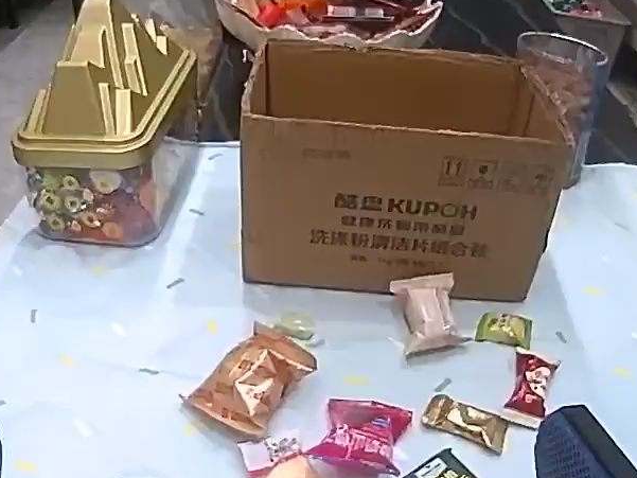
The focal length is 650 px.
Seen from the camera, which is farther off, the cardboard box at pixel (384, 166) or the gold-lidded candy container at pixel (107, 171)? The gold-lidded candy container
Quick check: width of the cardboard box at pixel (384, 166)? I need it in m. 0.226 m
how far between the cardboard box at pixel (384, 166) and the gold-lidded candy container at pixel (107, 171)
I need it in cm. 22.2 cm
